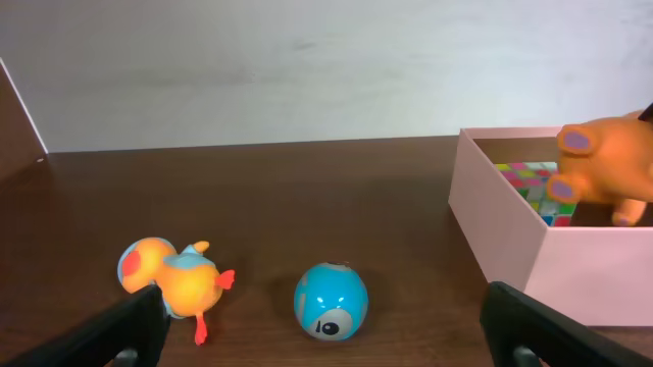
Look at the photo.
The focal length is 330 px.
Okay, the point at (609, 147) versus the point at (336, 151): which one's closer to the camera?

The point at (609, 147)

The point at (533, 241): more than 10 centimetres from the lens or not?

Yes

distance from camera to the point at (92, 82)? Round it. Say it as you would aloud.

Fifty-seven centimetres

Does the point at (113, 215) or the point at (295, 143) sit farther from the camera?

The point at (295, 143)

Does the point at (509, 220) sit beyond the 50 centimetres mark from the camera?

No

